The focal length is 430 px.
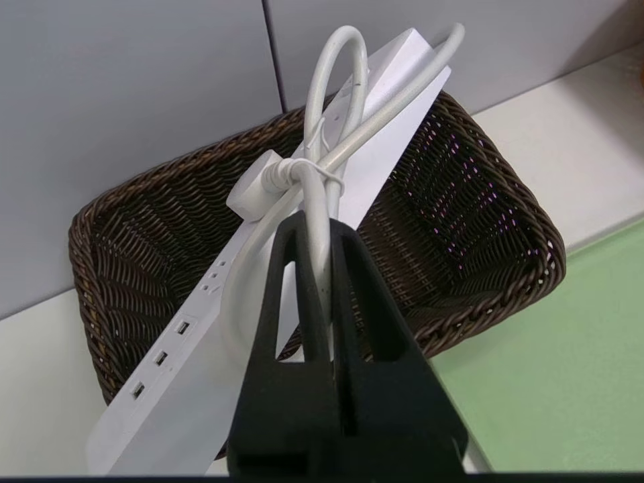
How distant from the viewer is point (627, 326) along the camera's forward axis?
353mm

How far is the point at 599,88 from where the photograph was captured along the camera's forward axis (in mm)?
467

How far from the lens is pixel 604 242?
38.3 cm

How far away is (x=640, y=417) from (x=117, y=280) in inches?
15.33

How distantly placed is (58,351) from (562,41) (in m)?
0.547

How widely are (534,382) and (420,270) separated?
0.117 meters

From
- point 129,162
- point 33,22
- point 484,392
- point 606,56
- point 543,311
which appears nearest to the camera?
point 33,22

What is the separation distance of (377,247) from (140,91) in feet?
0.740

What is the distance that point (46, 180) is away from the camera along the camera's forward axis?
0.912ft

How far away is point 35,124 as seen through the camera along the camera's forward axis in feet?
0.786

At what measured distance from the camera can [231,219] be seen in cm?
37.4

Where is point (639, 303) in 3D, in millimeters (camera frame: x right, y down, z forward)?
(248, 49, 360)

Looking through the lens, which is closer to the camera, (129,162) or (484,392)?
(129,162)

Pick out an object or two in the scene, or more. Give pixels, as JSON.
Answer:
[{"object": "white power strip", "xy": [176, 342]}]

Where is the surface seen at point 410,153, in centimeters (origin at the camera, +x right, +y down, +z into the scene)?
(7.4, -7.5, 37.5)

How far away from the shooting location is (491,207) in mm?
313

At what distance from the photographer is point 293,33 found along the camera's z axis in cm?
27.4

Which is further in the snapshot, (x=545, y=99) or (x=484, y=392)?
(x=545, y=99)
